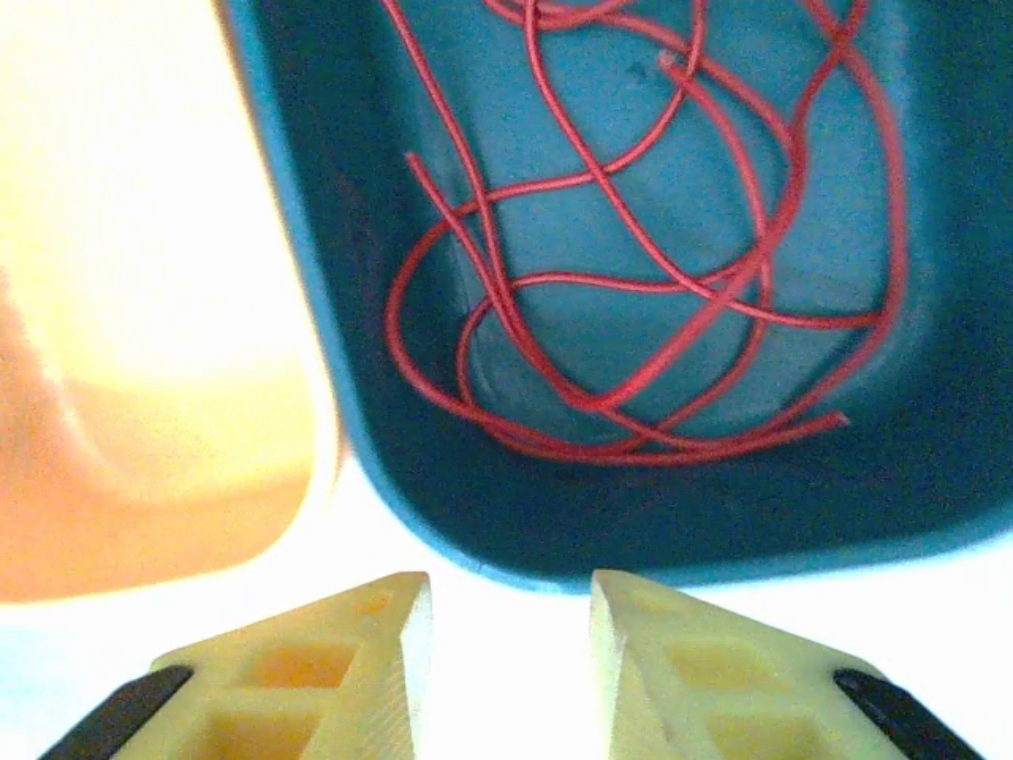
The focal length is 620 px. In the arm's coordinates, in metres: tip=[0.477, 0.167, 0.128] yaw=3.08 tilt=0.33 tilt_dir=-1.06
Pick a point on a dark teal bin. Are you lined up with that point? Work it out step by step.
Dark teal bin: pixel (912, 482)
Where the gripper would land: (572, 420)
Error right in the picture: about 0.082 m
Error up in the picture: about 0.001 m
Picture right, in the arm's axes = (cos(yaw), sin(yaw)) = (cos(3.08), sin(3.08)) = (-0.998, 0.062)
Picture up, in the arm's axes = (-sin(yaw), cos(yaw)) = (-0.062, -0.998)
Move = error right * picture right + error up * picture up = 0.082 * (-0.998, 0.062) + 0.001 * (-0.062, -0.998) = (-0.082, 0.004) m
Target = tip + move = (0.477, 0.167) + (-0.082, 0.004) = (0.395, 0.171) m
Distance to move = sqrt((-0.082)^2 + 0.004^2) = 0.082 m
Lined up (within 0.02 m)? 0.082 >= 0.02, so no
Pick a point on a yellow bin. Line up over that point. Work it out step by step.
Yellow bin: pixel (170, 420)
Where the gripper would land: (572, 420)
Error right in the picture: about -0.150 m
Error up in the picture: about -0.008 m
Picture right, in the arm's axes = (cos(yaw), sin(yaw)) = (cos(3.08), sin(3.08)) = (-0.998, 0.062)
Picture up, in the arm's axes = (-sin(yaw), cos(yaw)) = (-0.062, -0.998)
Move = error right * picture right + error up * picture up = -0.150 * (-0.998, 0.062) + (-0.008) * (-0.062, -0.998) = (0.150, -0.001) m
Target = tip + move = (0.477, 0.167) + (0.150, -0.001) = (0.627, 0.166) m
Distance to move = sqrt(0.150^2 + (-0.001)^2) = 0.150 m
Lined up to begin with (within 0.02 m)? 0.150 >= 0.02, so no
